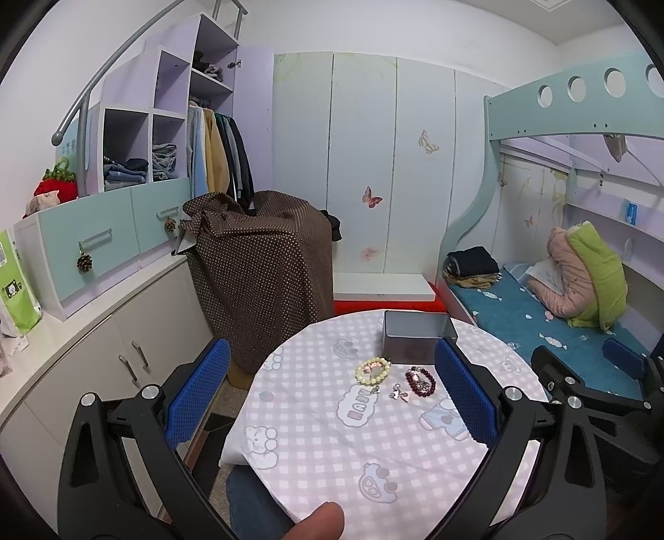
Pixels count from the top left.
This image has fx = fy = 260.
Give the depth of the checked tablecloth at [332, 449] relative to the camera. I need it in inches. Number only.
Answer: 11.5
Depth to the spot at [314, 458], please. I need it in inches. Number only.
Answer: 10.9
Between the spot at [226, 174] and the grey box at [415, 343], which is nearer the lens?
Answer: grey box at [415, 343]
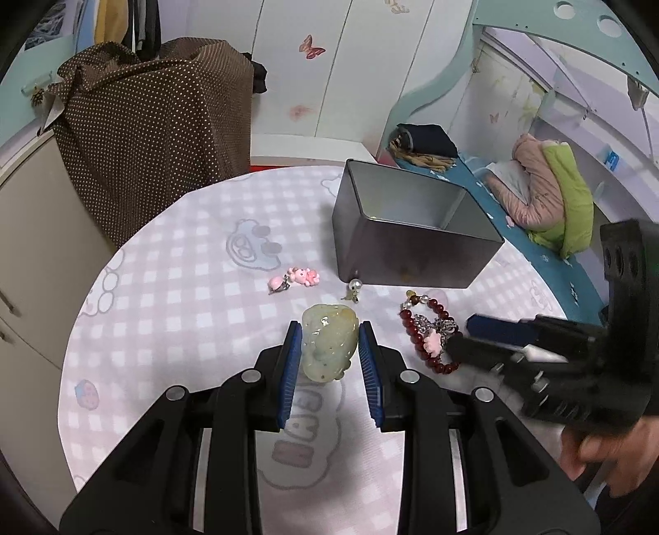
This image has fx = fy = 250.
Give the depth of the small pearl earring at [354, 288] relative to the camera. I need it in inches. Number only.
Answer: 7.9
Depth to the spot at [180, 202], please. I need it in inches. Number only.
Answer: 9.3
Between the spot at [343, 270] and the pale green jade pendant at [329, 344], which is nearer the lens?
Answer: pale green jade pendant at [329, 344]
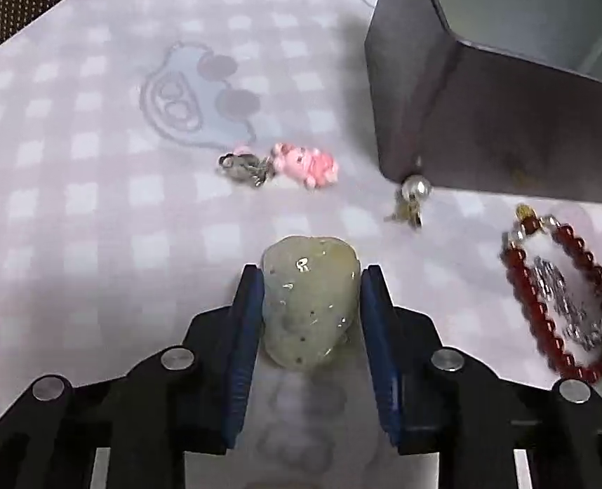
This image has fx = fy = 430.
Give the depth of the open grey metal box at [508, 138] relative to the camera. I need it in inches. Number only.
Answer: 5.4
Depth to the round desk at [29, 209], please. I need it in inches. Number only.
Answer: 5.2
